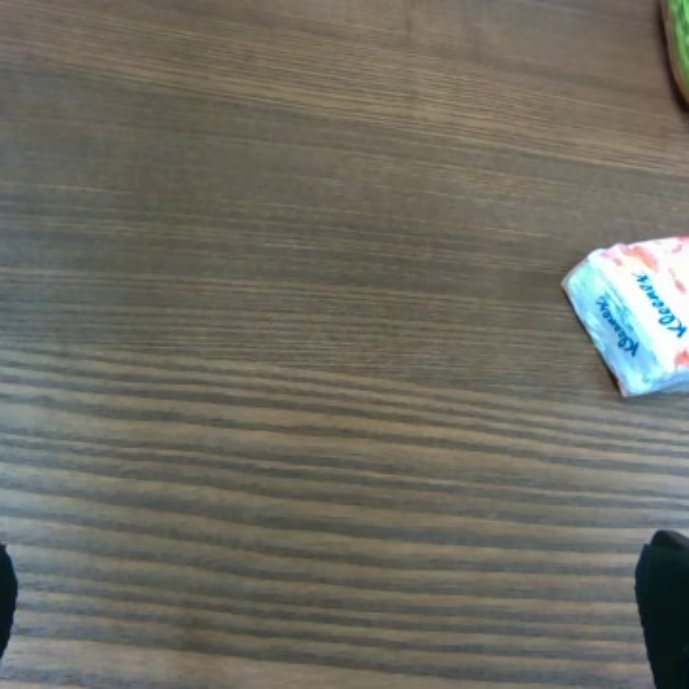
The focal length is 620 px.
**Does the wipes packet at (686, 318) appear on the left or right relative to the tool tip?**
right

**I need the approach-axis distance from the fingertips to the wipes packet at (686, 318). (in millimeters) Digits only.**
135

